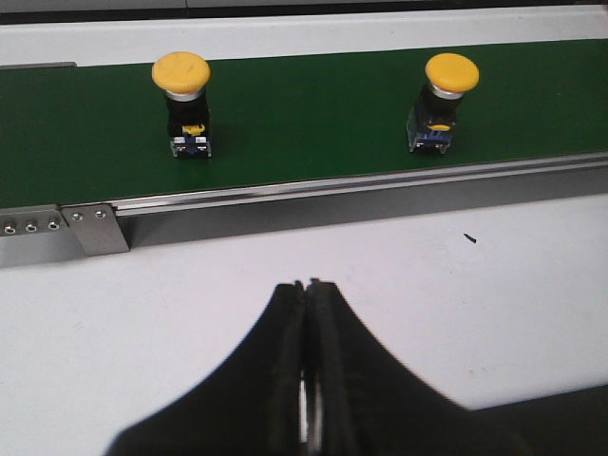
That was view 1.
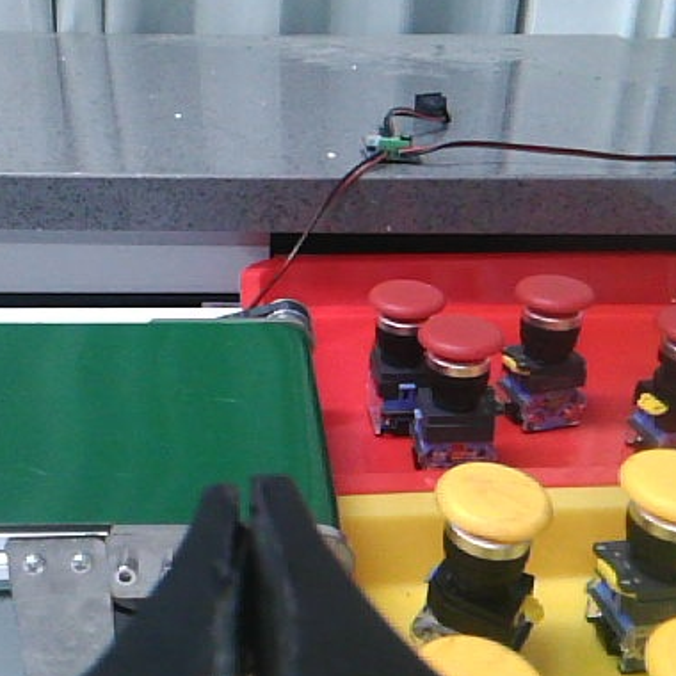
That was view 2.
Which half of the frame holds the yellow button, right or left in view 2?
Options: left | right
right
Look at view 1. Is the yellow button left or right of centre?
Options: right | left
left
